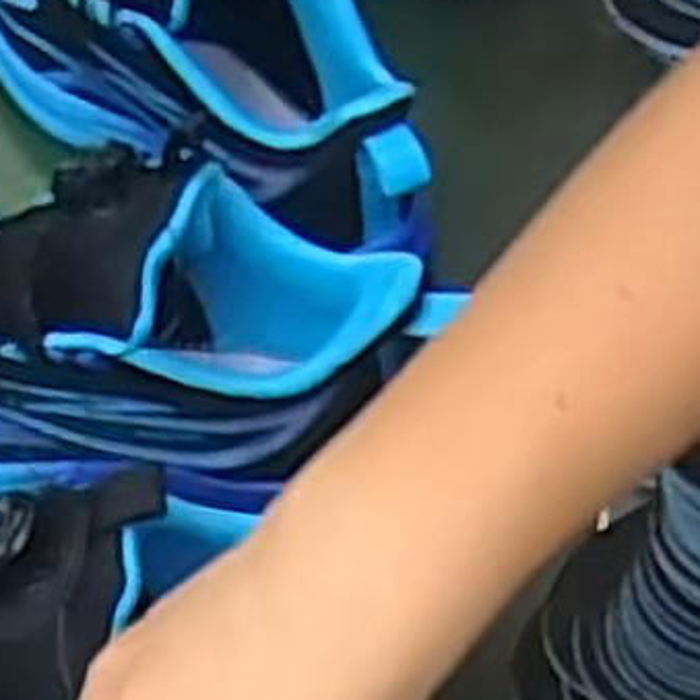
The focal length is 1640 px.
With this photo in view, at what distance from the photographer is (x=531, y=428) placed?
29.5 cm

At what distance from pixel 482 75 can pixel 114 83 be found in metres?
0.19

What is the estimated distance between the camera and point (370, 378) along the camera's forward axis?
0.51 m

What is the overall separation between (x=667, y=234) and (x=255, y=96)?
393mm

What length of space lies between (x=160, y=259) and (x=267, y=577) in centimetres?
19.4

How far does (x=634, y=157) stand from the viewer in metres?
0.30

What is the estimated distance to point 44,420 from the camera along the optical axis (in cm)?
52.7

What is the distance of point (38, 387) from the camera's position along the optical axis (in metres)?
0.51

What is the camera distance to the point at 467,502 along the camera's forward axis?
0.30m

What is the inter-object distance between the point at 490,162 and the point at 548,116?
38 mm

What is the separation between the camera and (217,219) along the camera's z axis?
0.54 m

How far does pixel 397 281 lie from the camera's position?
1.615 feet

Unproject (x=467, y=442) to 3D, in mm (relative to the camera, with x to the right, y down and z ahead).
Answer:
(21, 17, 298)

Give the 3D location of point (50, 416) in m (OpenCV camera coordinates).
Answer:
(-0.096, 0.021, 0.524)

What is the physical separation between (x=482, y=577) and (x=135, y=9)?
326 millimetres

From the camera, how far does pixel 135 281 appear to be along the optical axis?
49.4cm

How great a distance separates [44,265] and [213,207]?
0.191 feet

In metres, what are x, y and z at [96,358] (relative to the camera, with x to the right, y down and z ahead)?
(-0.076, 0.003, 0.490)
